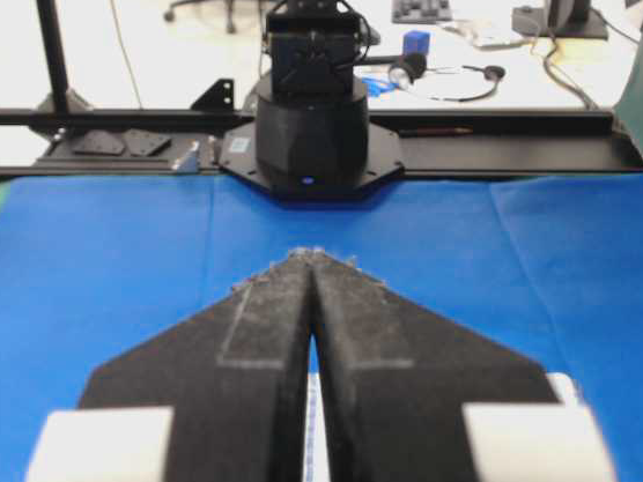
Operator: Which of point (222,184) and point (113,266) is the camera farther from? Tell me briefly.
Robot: Point (222,184) is the more distant one.
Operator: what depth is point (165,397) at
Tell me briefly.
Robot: Roughly 80 mm.
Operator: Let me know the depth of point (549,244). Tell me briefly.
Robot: It's roughly 708 mm from the lens.
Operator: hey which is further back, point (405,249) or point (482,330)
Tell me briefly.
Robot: It's point (405,249).
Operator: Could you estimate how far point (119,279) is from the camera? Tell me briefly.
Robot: Maybe 647 mm.
